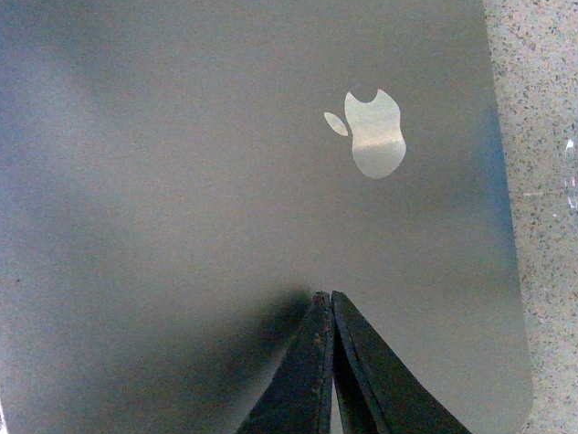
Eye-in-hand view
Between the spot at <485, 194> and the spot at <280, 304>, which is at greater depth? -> the spot at <485, 194>
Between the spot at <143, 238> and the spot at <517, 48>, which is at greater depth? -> the spot at <517, 48>
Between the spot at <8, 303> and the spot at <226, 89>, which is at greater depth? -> the spot at <226, 89>
